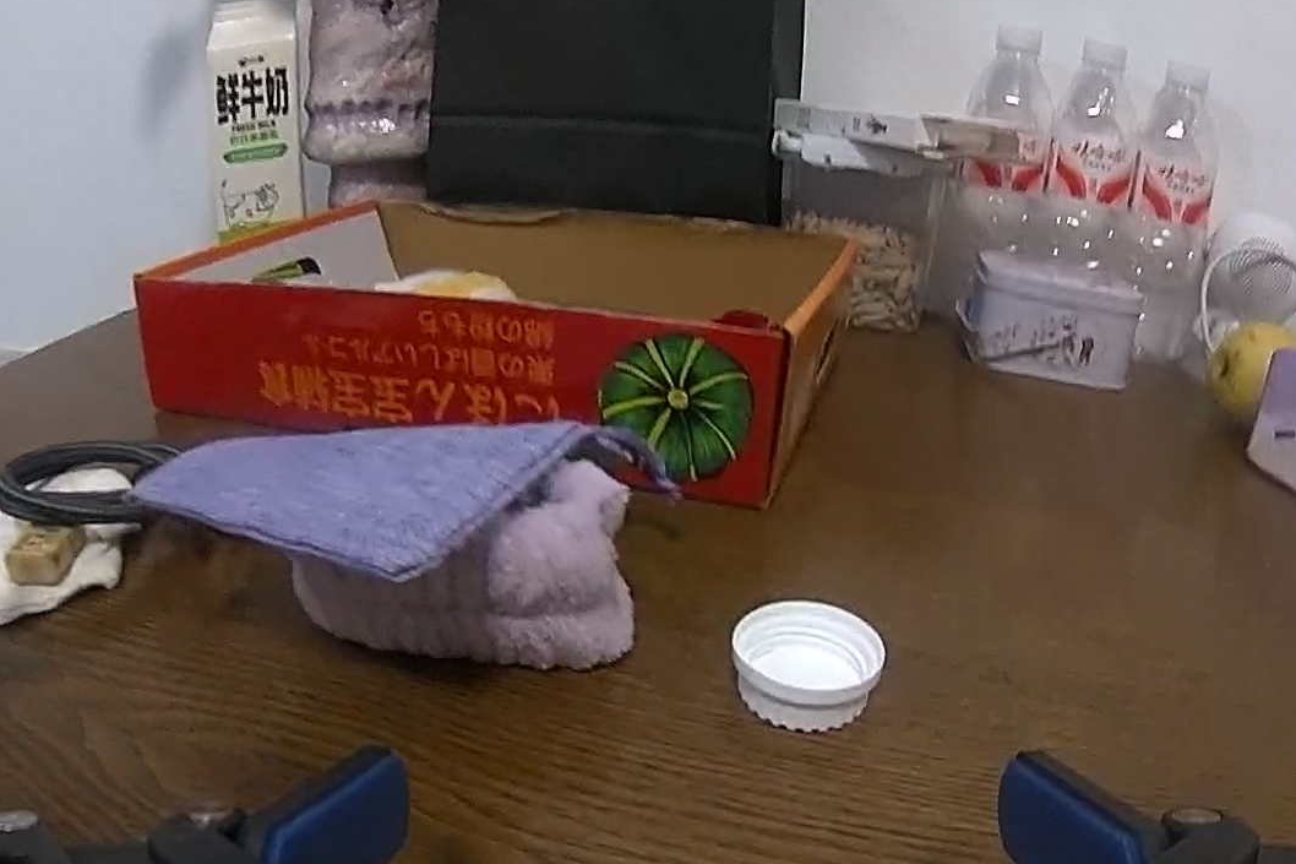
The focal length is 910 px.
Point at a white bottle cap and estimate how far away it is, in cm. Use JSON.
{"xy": [810, 662], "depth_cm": 24.1}
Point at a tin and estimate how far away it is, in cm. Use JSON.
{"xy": [1052, 320], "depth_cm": 52.7}
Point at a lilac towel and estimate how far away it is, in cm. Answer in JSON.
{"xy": [485, 588], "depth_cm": 23.0}
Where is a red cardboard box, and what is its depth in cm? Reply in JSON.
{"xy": [458, 392], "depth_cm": 36.1}
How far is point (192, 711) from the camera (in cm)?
22.5
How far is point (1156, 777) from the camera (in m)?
0.23
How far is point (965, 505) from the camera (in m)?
0.37
